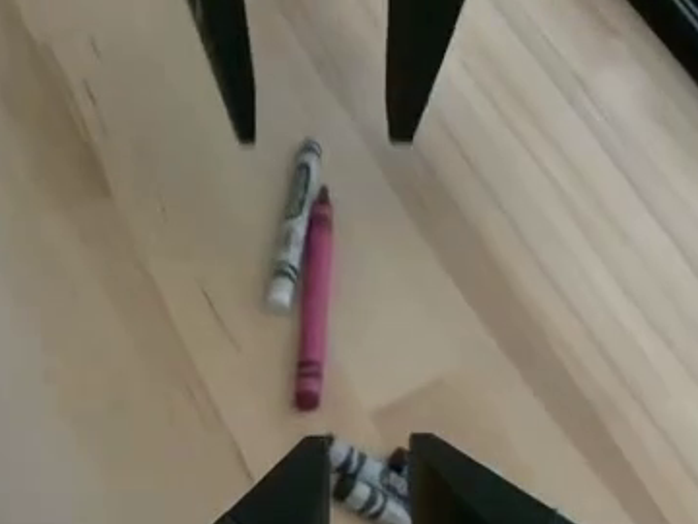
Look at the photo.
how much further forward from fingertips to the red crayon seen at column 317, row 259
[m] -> 0.13 meters from the fingertips.
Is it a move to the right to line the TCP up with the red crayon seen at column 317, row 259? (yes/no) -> no
